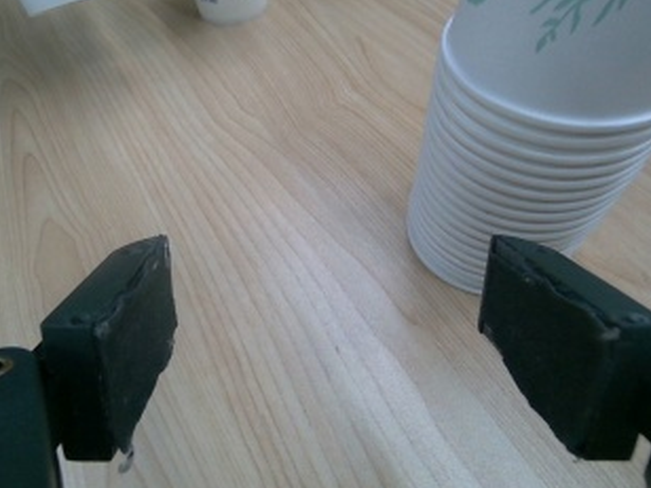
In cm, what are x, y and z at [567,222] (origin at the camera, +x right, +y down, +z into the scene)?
(8.2, -0.7, 16.2)

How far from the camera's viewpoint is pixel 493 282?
98 millimetres

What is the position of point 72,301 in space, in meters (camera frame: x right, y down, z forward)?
(-0.040, 0.009, 0.069)

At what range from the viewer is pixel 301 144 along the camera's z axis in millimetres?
258

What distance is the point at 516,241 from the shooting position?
96 millimetres

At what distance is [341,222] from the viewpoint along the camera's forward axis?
22.6 cm

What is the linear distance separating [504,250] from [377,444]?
0.105 metres

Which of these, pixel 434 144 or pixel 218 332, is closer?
pixel 434 144

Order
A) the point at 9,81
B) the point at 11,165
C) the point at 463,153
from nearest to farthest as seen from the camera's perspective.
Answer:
the point at 463,153 < the point at 11,165 < the point at 9,81

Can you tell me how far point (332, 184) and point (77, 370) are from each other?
0.188m

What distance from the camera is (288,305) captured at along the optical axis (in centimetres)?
20.2

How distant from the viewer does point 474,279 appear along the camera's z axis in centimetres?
19.4

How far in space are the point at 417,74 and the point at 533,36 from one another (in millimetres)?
184

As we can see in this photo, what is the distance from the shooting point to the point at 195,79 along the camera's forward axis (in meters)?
0.296

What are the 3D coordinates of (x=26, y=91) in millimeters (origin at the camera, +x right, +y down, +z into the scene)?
(-204, -104, 296)

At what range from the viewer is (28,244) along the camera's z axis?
224 millimetres

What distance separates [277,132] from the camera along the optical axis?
0.868ft

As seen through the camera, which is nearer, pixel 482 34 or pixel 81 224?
pixel 482 34

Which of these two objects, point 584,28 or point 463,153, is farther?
point 463,153

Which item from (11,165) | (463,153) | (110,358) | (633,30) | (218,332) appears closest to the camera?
(110,358)

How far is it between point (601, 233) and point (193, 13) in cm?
30.9

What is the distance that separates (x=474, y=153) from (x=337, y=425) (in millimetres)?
109
